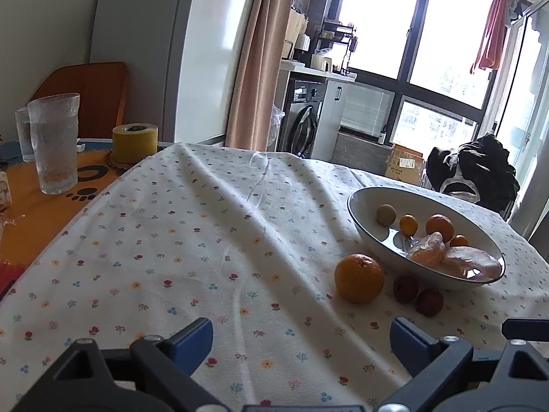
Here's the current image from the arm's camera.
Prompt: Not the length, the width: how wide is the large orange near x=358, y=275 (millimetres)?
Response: 42mm

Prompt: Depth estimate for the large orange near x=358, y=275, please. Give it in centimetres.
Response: 25.4cm

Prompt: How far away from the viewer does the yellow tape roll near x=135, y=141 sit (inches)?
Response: 16.6in

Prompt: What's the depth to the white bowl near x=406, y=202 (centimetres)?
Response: 42.4cm

